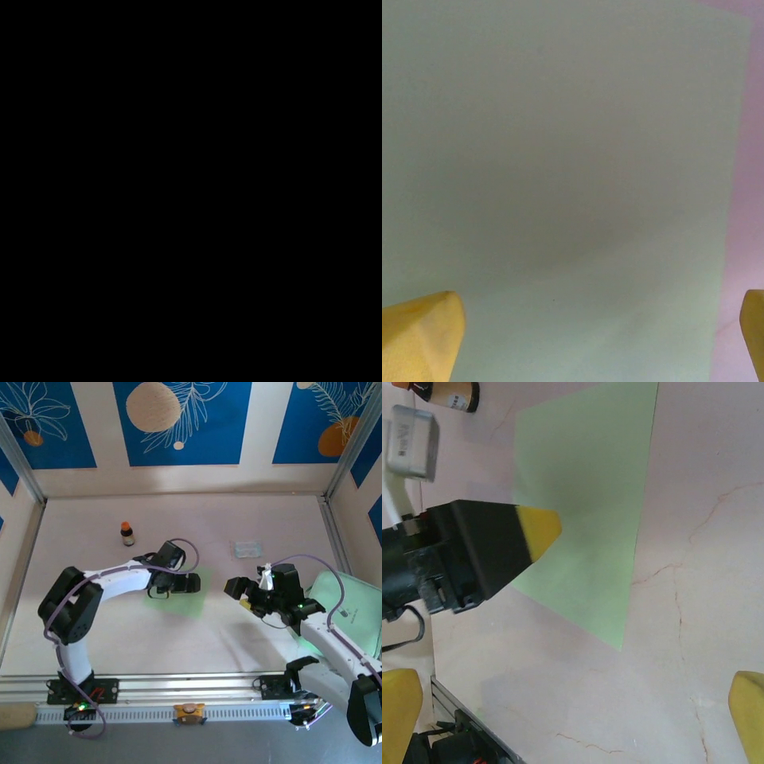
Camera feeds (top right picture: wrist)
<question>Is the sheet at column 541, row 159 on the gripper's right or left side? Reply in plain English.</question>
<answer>Hmm, left.</answer>
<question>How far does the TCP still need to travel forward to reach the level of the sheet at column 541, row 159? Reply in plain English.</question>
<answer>That'd be 0.034 metres.</answer>
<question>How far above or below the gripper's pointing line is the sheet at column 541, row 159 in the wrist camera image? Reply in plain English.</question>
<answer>Nudge it 0.034 metres up.</answer>
